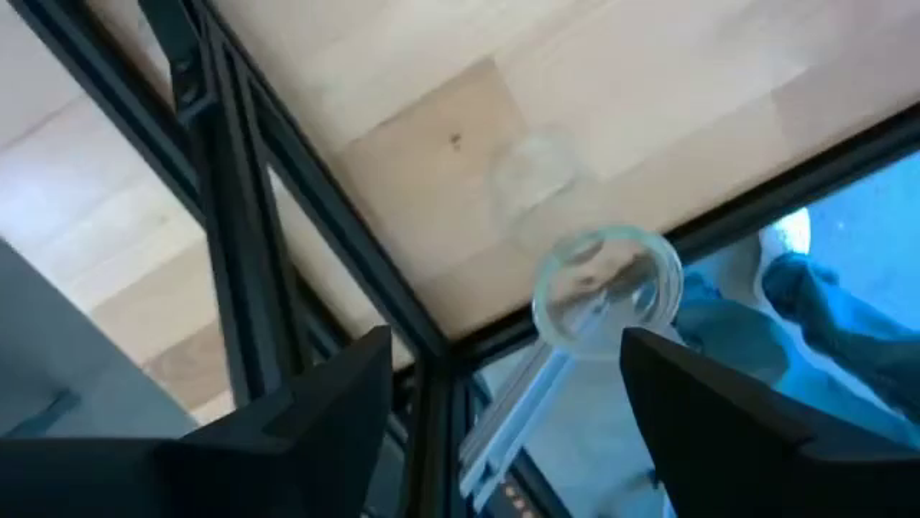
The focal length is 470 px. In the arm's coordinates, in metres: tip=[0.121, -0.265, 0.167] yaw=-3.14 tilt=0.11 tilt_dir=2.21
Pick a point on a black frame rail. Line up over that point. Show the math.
Black frame rail: at (236, 274)
Where the gripper would land: (463, 169)
Error right in the picture ≈ -0.082 m
Error up in the picture ≈ -0.004 m
Picture right, in the arm's axes = (cos(yaw), sin(yaw)) = (cos(-3.14), sin(-3.14)) = (-1.000, -0.002)
Picture up, in the arm's axes = (-sin(yaw), cos(yaw)) = (0.002, -1.000)
Move = error right × picture right + error up × picture up = -0.082 × (-1.000, -0.002) + (-0.004) × (0.002, -1.000) = (0.082, 0.004) m
Goal = tip + move = (0.121, -0.265) + (0.082, 0.004) = (0.203, -0.261) m
Distance to move = √(0.082² + 0.004²) = 0.082 m
Lined up to begin with (within 0.02 m)? 0.082 ≥ 0.02, so no
